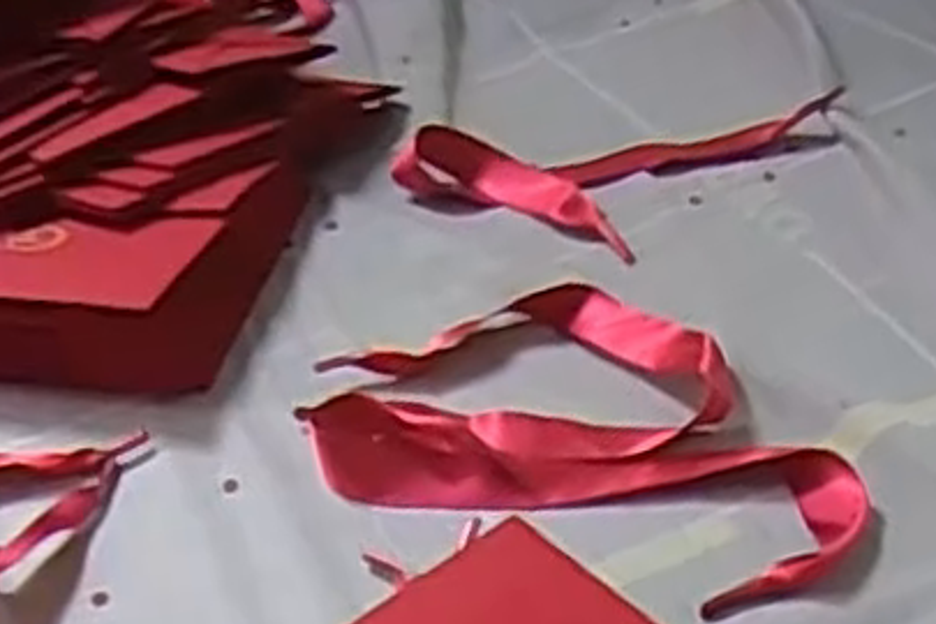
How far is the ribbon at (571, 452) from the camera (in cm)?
47.0
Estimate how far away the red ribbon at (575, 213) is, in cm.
58.7
